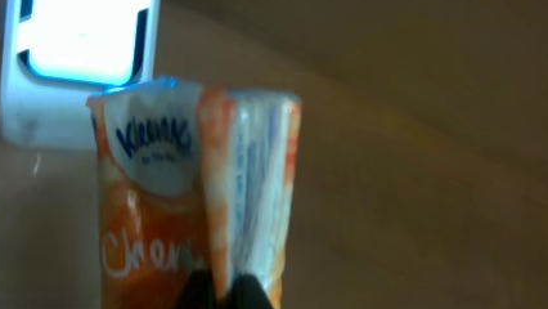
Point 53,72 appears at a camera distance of 22.6 cm.
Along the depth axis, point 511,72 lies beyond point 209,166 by 44.3 cm.
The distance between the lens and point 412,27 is 46.1 cm.
